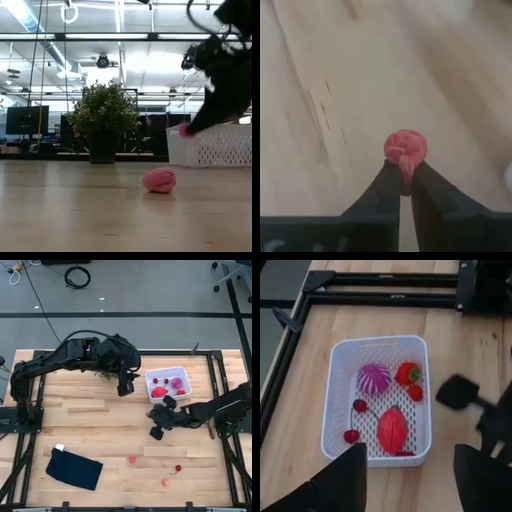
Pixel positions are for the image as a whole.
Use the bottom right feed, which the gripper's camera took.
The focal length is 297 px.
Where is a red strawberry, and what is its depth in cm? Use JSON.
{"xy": [393, 429], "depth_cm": 43.9}
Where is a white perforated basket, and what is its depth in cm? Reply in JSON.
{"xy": [334, 397], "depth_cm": 47.5}
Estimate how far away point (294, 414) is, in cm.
52.4
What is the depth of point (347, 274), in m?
0.629
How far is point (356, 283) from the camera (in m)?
0.624
